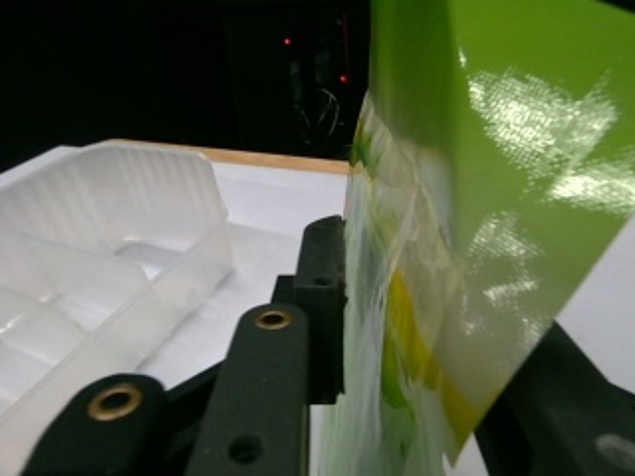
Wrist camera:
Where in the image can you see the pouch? x=530, y=187
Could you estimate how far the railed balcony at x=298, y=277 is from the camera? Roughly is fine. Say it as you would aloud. railed balcony not found
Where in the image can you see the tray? x=66, y=288
